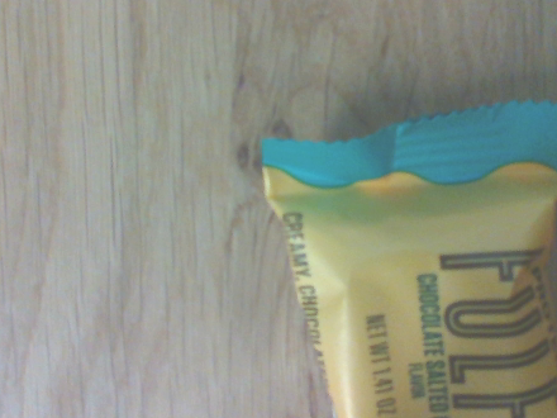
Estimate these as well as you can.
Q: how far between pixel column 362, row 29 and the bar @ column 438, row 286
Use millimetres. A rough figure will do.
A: 53 millimeters
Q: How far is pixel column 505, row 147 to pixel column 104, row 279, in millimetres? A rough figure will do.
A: 77 millimeters
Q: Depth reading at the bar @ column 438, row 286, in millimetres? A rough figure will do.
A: 116 millimeters
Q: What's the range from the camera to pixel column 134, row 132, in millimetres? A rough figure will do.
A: 144 millimeters
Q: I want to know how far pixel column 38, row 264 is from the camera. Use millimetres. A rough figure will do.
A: 146 millimeters
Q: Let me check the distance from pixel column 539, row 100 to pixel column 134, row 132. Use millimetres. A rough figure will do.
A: 76 millimeters
